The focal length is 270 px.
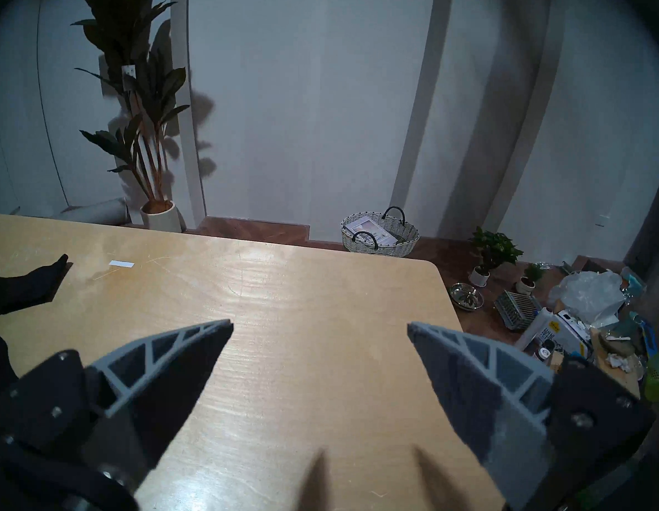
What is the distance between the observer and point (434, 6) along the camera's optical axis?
1.199 m

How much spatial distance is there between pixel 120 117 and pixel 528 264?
2.959 m

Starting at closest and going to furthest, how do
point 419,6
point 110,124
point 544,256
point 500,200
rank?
1. point 419,6
2. point 110,124
3. point 500,200
4. point 544,256

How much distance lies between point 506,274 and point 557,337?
0.668 meters

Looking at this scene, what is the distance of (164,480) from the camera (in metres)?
0.193

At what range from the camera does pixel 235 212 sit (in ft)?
6.436

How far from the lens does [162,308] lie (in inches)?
13.39

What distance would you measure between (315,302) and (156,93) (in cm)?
154.0

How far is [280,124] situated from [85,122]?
1.420m

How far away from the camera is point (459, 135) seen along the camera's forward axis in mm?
1611

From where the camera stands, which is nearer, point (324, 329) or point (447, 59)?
point (324, 329)

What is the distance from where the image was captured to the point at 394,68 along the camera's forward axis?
1253mm

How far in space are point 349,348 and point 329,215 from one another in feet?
4.876

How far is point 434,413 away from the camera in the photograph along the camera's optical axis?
275 millimetres

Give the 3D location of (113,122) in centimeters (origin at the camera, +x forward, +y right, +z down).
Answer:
(137.8, -130.8, -80.4)

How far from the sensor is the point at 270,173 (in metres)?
1.783

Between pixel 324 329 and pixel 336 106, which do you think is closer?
pixel 324 329

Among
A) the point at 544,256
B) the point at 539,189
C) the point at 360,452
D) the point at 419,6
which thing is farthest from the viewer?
the point at 544,256

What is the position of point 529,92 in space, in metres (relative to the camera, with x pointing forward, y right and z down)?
(1.423, 1.248, -0.997)

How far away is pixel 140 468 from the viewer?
0.060 metres

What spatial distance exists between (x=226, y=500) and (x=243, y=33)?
1848 millimetres

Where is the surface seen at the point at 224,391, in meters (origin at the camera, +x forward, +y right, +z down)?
(0.269, -0.110, 0.143)

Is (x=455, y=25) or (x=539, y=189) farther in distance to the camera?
(x=539, y=189)
